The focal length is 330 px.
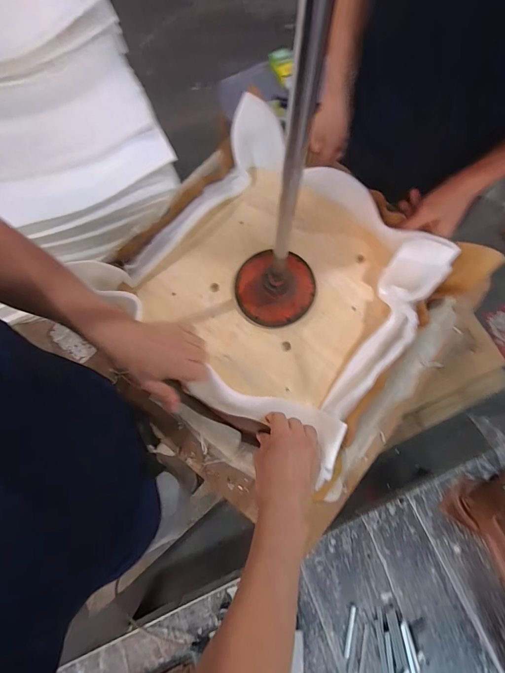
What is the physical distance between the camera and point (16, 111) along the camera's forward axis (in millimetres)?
1095

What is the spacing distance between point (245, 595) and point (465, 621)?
764mm

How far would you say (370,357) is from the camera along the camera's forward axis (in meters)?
0.55

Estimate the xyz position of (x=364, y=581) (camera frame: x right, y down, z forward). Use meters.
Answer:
(0.271, 0.594, 0.797)

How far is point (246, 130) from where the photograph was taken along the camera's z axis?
616 mm

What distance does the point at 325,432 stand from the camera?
0.49 m

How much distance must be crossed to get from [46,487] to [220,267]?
17.24 inches

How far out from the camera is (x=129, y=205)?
1109mm

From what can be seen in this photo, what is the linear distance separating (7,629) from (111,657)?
567mm

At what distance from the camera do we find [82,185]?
1076 mm

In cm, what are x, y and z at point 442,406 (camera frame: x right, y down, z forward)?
(87.6, 32.4, 151.5)

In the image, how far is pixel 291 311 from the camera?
1.911 ft

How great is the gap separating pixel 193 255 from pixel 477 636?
105.5 cm

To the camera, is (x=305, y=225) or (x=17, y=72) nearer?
(x=305, y=225)

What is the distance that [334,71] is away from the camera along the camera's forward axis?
1.686 feet

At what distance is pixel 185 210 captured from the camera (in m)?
0.63

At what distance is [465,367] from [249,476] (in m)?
1.43

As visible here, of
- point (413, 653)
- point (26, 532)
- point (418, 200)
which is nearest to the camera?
point (26, 532)

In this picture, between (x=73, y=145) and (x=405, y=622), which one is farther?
(x=73, y=145)

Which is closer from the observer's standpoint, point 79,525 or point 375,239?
point 79,525

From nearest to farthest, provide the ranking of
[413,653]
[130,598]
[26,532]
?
[26,532] < [413,653] < [130,598]

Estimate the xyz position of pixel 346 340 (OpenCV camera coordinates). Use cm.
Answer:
(16.9, 0.8, 59.1)

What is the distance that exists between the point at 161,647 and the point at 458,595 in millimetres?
701
